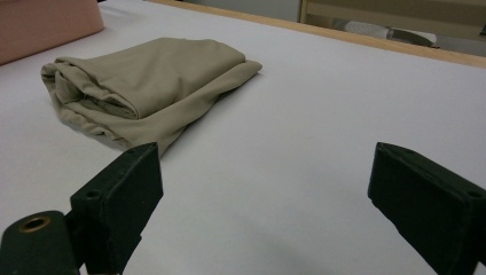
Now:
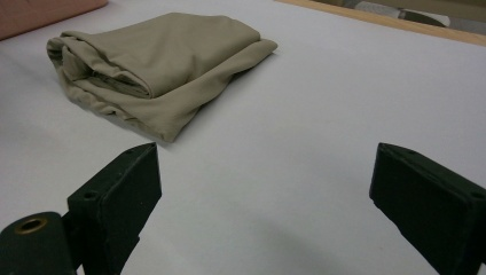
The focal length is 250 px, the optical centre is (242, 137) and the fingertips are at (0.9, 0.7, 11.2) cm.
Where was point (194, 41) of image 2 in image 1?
[181, 64]
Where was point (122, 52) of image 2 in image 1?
[111, 75]
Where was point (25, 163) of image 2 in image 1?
[14, 183]
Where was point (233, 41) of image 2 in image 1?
[218, 63]
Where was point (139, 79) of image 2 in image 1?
[126, 101]
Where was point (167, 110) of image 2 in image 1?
[154, 130]
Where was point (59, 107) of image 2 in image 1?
[51, 128]
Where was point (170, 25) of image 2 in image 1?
[159, 50]
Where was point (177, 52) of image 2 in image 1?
[164, 74]
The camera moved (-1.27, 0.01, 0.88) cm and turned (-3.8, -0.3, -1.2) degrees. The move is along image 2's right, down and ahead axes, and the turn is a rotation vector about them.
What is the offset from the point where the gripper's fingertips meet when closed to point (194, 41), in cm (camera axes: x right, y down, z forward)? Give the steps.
Same point in image 1: (181, 64)
Lens distortion: small
Without the rotation = (181, 64) rotated by (3.8, 0.3, 1.2) degrees = (183, 44)
Disparity in x = 183 − 194 = -11 px
Pixels from centre = 183 − 242 = -59 px
Depth = (focal length × move right − pixels from centre × move ahead) / disparity = (250 × (-1.27) − (-59) × 0.88) / (-11) = (-317.5 − (-51.92)) / (-11) = -265.58 / (-11) = 24.1 cm
Right of the camera = (x − centre x) × depth / focal length = (194 − 242) × 24.1 / 250 = -4.6 cm
Down from the camera = (y − centre y) × depth / focal length = (41 − 137) × 24.1 / 250 = -9.3 cm
Offset = (right, down, depth) − fingertips = (-4.6, -9.3, 24.1) − (0.9, 0.7, 11.2) = (-5.5, -10.0, 12.9) cm
Between the fingers? no
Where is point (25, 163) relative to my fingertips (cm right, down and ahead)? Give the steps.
Same point in image 1: (14, 183)
Lens distortion: small
Without the rotation = (14, 183) rotated by (3.8, 0.3, 1.2) degrees = (18, 161)
Disparity in x = 18 − 25 = -7 px, too small to triangulate
Depth by eye ≈ 18.3 cm
Right of the camera ≈ -16.1 cm
Down from the camera ≈ 1.9 cm
Offset = (right, down, depth) − fingertips = (-16.1, 1.9, 18.3) − (0.9, 0.7, 11.2) = (-17.0, 1.2, 7.1) cm
Between the fingers? no
